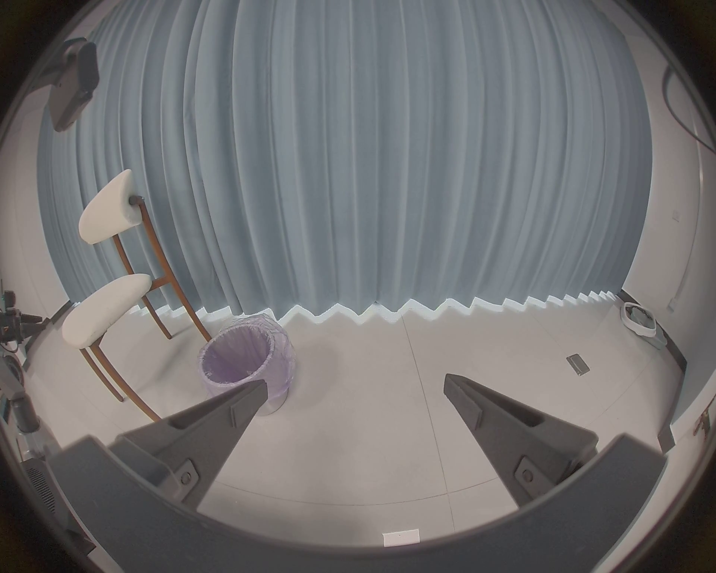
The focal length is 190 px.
what's the real distance the spot at (510, 297) to the spot at (492, 208)
No need to be exact.
52cm.
So which is further, the spot at (492, 208) or the spot at (245, 241)?
The spot at (245, 241).
Say whether the spot at (510, 297) is located less than 60cm from the camera that shot this. True or false?
False.
Between the spot at (241, 235) and the spot at (245, 241), what's the distance? No need to be exact.
4cm.
Tell me the distance from the viewpoint to the spot at (518, 184). No need to be exact.
56cm.
